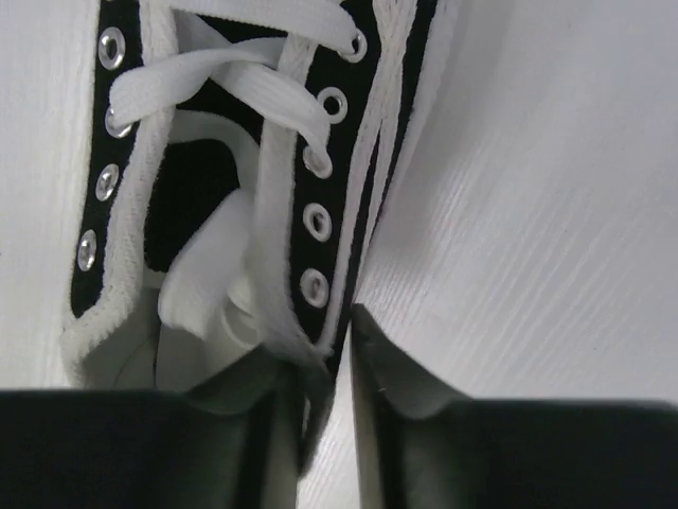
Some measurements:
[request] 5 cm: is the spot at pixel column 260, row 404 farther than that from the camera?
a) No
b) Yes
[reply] b
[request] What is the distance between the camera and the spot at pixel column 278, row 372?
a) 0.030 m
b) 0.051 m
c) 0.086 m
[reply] c
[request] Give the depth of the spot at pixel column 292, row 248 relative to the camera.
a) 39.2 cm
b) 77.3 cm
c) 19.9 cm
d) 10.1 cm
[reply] d
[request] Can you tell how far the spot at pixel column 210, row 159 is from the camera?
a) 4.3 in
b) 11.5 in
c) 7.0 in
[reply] a
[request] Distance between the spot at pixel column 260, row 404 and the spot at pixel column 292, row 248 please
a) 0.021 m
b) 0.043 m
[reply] b
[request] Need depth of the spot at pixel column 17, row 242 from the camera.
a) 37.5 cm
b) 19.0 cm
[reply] b
